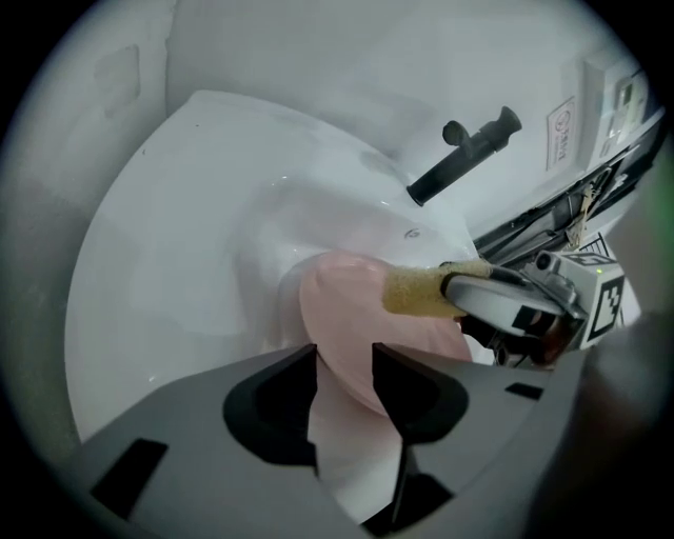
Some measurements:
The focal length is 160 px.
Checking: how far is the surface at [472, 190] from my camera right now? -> About 12.9 in.
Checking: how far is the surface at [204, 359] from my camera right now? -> About 4.3 in.
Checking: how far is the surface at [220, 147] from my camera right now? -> About 3.7 in.
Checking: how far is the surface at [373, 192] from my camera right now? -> About 7.6 in.
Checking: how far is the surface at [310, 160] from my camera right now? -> About 5.8 in.
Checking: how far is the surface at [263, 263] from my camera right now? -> About 6.5 in.
